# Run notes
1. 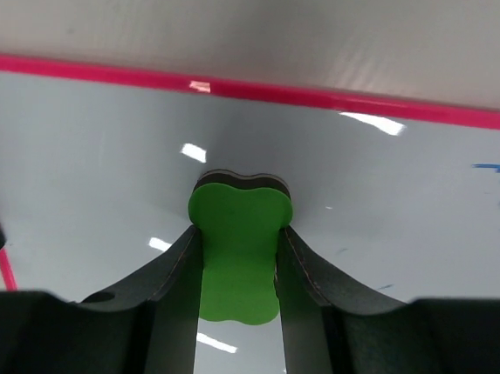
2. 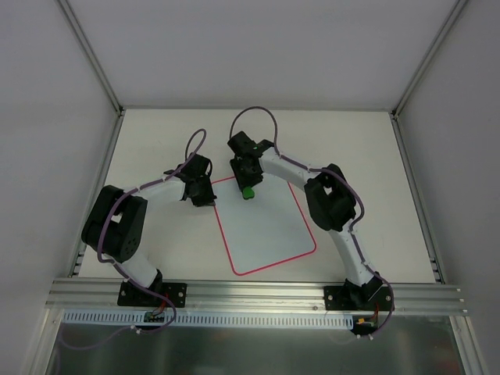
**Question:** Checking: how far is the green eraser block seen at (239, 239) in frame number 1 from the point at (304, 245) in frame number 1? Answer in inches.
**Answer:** 1.3

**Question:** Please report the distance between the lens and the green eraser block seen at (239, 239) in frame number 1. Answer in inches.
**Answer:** 5.5

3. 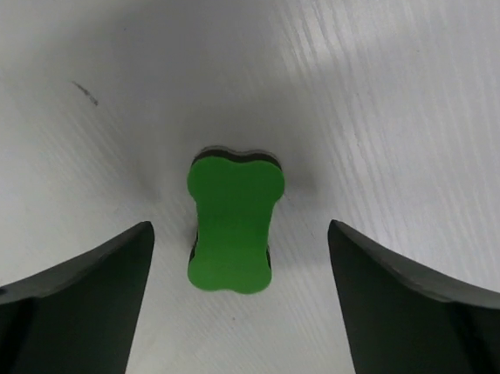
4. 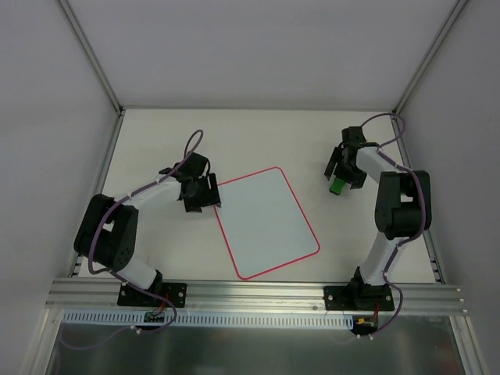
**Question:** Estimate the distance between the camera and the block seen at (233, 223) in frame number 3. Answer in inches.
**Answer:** 6.1

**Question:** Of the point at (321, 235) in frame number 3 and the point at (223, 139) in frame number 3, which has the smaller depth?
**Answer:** point at (223, 139) in frame number 3

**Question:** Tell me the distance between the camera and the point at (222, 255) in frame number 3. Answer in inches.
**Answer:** 6.4

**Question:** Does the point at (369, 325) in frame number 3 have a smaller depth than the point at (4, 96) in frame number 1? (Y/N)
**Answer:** Y

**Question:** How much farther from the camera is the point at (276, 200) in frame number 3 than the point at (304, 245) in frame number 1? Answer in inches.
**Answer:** 1.3

